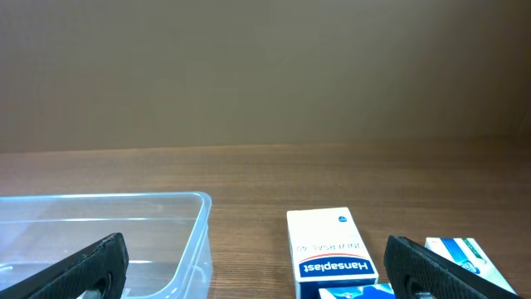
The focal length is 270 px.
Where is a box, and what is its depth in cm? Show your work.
Position in the image: (330, 258)
Opposite edges: (291, 256), (365, 246)
Size in the image = √((365 − 291)² + (256 − 246)²) = 75 px
Physical size ≈ 8.0 cm
Depth = focal length × physical size ÷ size in the image = 270 × 8.0 ÷ 75 = 28.8 cm
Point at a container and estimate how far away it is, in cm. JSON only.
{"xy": [52, 224], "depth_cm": 31.8}
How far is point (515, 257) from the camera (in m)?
0.31
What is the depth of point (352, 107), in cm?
59.1
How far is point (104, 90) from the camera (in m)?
0.60
